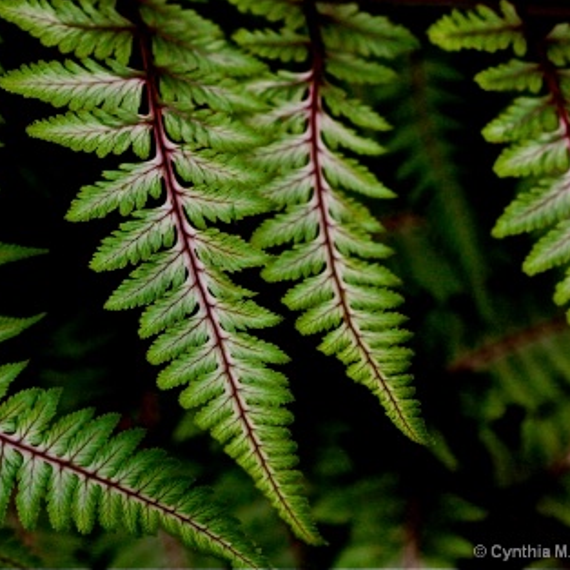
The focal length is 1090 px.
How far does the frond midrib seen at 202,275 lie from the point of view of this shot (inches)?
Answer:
about 7.2 inches
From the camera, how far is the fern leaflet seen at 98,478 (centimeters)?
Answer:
about 18.4 centimeters
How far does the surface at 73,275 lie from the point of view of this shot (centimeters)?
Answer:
about 23.3 centimeters
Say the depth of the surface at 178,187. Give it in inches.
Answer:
about 7.3 inches
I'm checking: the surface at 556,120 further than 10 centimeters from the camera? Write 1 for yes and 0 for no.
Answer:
1
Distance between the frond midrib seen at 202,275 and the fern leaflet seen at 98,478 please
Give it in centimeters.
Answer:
about 3.9 centimeters
